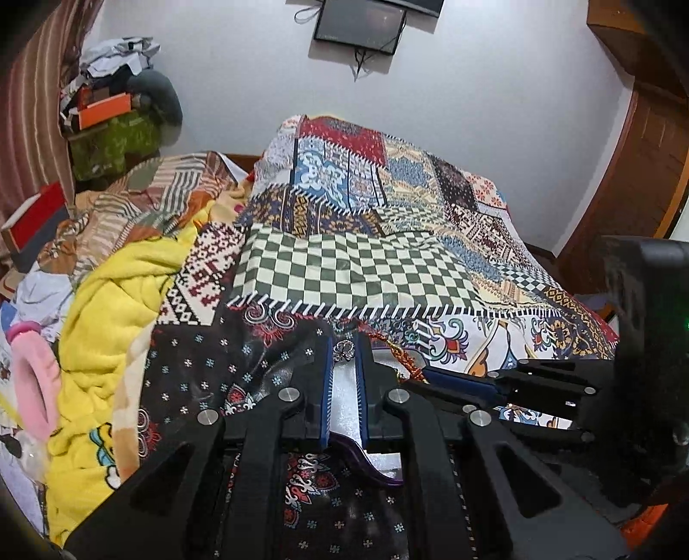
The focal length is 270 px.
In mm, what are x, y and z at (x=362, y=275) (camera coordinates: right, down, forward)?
(17, -2, 263)

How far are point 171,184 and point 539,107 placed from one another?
1982 mm

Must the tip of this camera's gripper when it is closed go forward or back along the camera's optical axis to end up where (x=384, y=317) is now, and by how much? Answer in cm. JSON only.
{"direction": "forward", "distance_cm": 10.7}

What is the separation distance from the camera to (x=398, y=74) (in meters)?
1.046

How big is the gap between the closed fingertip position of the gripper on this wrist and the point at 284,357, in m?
0.081

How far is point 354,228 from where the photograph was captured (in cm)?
43.8

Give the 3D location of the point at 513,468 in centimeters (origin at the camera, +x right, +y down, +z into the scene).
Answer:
(4.4, 5.0, 4.5)

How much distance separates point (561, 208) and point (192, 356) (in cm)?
242.7

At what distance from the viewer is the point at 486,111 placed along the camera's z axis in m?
1.151

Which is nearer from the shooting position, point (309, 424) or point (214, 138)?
point (309, 424)

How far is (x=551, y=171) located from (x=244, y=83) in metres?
2.061

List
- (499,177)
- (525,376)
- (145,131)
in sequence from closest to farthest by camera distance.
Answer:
(525,376) → (145,131) → (499,177)

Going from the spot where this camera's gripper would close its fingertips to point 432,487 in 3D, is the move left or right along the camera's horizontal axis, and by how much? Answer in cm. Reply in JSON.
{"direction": "right", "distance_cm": 2.0}

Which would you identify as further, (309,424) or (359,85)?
(359,85)

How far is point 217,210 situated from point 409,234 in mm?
339

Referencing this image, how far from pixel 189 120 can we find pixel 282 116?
0.556 m

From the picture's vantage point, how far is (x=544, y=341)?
0.839 feet

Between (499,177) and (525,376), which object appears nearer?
(525,376)

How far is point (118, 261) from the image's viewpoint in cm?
23.9

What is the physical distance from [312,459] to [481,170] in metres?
1.755

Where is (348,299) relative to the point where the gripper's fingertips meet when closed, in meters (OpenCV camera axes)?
(0.003, -0.015, 0.113)

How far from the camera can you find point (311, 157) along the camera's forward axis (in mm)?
500

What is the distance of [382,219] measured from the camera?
472 mm

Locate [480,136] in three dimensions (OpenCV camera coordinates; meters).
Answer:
(0.802, -0.841, 1.266)

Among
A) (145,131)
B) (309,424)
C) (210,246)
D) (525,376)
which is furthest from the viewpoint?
(145,131)

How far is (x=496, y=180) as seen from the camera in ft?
4.819

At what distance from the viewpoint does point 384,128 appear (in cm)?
127.0
